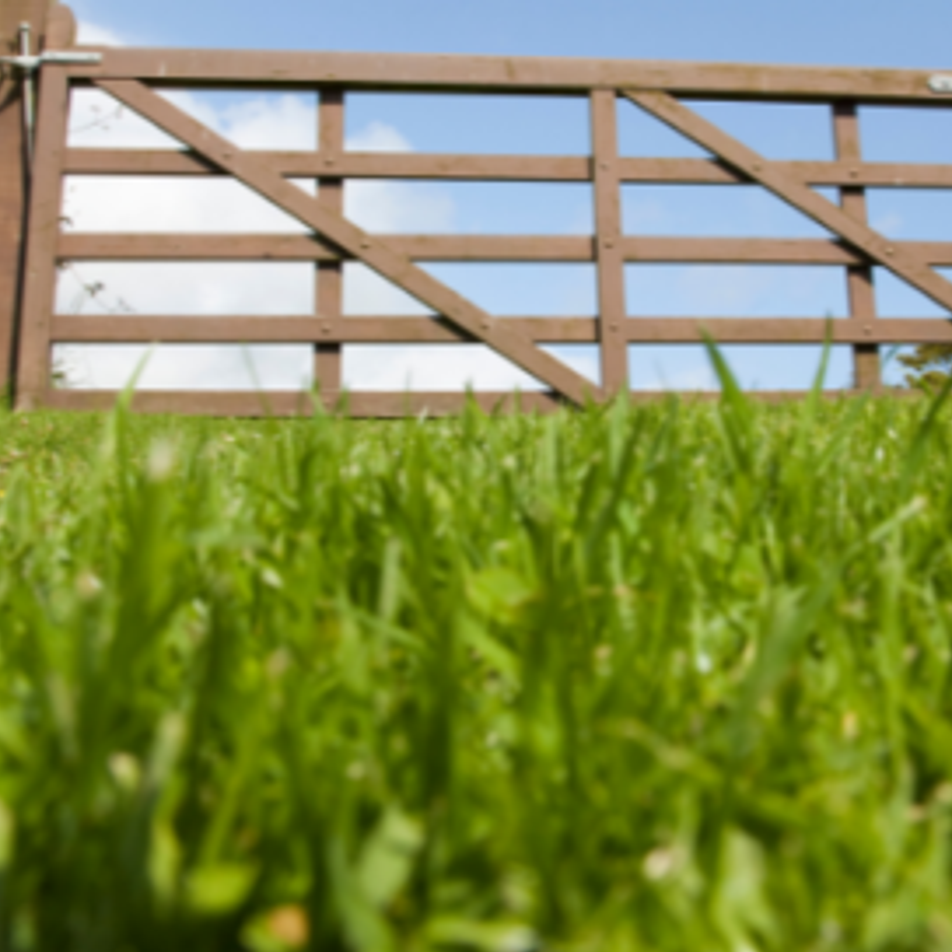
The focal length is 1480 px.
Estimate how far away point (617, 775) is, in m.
1.148
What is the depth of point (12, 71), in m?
4.528
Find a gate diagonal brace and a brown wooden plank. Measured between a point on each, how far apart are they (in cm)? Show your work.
Gate diagonal brace: pixel (351, 239), depth ≈ 439.9 cm
Brown wooden plank: pixel (523, 323), depth ≈ 444.5 cm
Gap in the image plane ≈ 56.6 cm
Depth gap = 444.5 - 439.9 = 4.6 cm
Straight-line distance = √(gap in the image plane² + depth gap²) = √(56.6² + 4.6²) = 56.8 cm
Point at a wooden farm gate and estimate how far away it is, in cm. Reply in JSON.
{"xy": [663, 92], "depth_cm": 465.6}
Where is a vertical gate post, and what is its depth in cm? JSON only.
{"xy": [1, 176], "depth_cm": 449.9}
